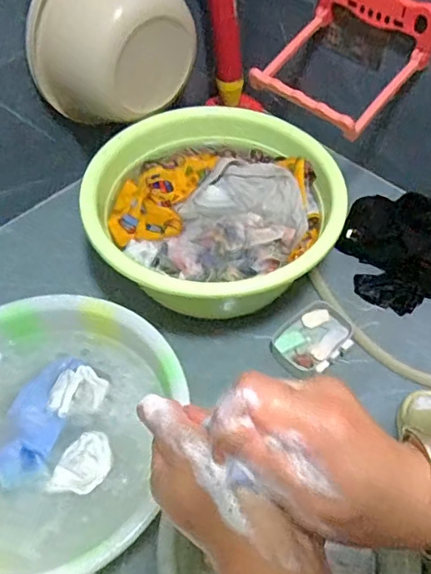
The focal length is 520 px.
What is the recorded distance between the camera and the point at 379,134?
1047 mm

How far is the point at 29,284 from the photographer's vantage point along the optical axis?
3.046 feet

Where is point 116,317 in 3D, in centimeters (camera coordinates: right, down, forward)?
(-13.8, 4.2, 74.1)

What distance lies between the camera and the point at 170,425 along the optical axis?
0.953ft

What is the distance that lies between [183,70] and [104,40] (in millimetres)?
135

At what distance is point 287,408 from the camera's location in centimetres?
24.2

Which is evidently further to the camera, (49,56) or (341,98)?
(341,98)

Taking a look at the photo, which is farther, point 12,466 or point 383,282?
point 383,282

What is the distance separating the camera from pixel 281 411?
0.240m

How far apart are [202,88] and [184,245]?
0.532 meters

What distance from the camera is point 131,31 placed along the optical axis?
0.831 metres

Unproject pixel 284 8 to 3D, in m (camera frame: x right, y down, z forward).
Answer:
(0.135, -0.544, 0.999)

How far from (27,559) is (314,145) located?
0.736 meters

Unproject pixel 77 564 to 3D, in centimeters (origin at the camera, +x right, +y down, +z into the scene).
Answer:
(-15.1, 30.5, 59.4)

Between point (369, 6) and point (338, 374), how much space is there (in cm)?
62.2

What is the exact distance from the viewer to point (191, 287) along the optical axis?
0.689 m

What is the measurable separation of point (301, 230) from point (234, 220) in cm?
11.0

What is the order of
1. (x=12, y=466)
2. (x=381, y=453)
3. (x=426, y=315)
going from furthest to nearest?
(x=426, y=315)
(x=12, y=466)
(x=381, y=453)

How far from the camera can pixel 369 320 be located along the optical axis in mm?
856

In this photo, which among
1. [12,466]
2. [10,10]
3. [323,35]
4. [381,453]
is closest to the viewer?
[381,453]

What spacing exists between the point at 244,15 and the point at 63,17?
39.8cm

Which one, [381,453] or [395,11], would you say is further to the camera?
[395,11]

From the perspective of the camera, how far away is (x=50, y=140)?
3.104 ft
